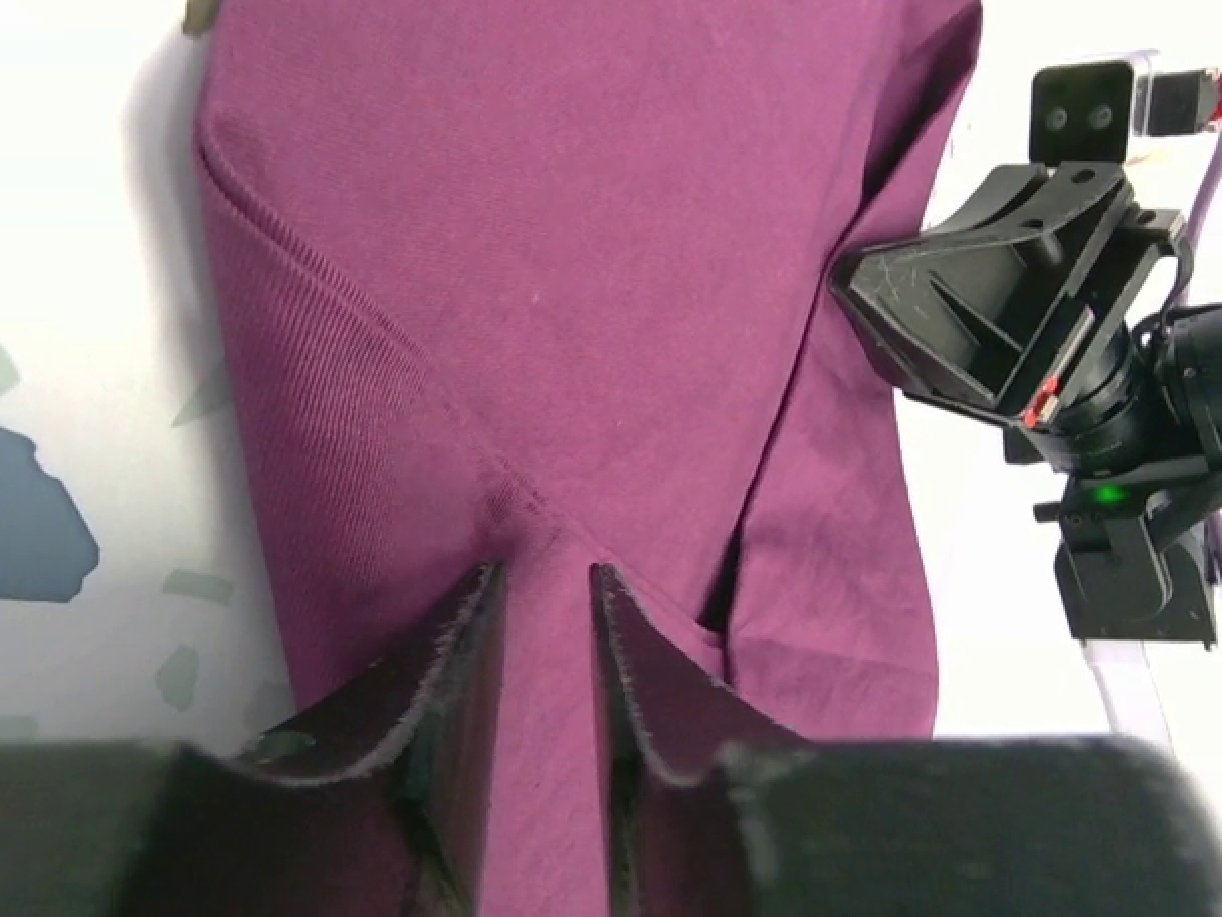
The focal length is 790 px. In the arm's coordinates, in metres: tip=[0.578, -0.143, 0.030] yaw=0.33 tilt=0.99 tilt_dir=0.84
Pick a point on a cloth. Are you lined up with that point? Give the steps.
Cloth: at (535, 202)
Spot straight below the gripper: (515, 555)
Gap right in the image ≈ 0.009 m
Gap up in the image ≈ 0.066 m
Image right, in the arm's axes = (cos(yaw), sin(yaw)) = (cos(0.33), sin(0.33)) = (0.946, 0.324)
Image up, in the arm's axes = (-sin(yaw), cos(yaw)) = (-0.324, 0.946)
Move = gap right × image right + gap up × image up = 0.009 × (0.946, 0.324) + 0.066 × (-0.324, 0.946) = (-0.013, 0.065) m
Target = tip + move = (0.578, -0.143) + (-0.013, 0.065) = (0.565, -0.078) m
Distance to move = √((-0.013)² + 0.065²) = 0.066 m
Lined up (within 0.02 m)? 0.066 ≥ 0.02, so no
